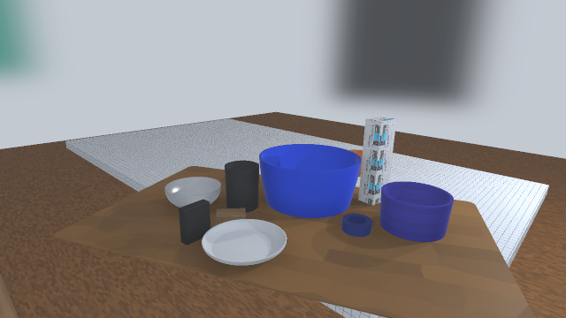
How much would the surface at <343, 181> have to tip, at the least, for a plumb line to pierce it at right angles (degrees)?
83
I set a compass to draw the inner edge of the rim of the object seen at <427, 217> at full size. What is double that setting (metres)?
0.110
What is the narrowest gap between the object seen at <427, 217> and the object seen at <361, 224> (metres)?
0.023
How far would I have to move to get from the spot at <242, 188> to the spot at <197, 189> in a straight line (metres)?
0.132
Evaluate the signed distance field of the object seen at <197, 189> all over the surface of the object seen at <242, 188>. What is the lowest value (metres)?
0.010
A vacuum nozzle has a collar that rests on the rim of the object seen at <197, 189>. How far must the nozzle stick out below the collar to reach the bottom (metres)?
0.039
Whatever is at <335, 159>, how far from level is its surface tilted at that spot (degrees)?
83
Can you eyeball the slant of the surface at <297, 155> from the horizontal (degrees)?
83
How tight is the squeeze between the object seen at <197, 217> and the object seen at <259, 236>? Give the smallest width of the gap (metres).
0.008
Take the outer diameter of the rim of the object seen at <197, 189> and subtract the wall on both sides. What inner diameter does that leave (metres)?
0.105
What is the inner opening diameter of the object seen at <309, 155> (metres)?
0.198
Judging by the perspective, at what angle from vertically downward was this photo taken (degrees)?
74
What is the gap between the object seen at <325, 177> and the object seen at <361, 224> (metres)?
0.032
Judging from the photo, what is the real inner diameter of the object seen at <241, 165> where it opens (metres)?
0.060
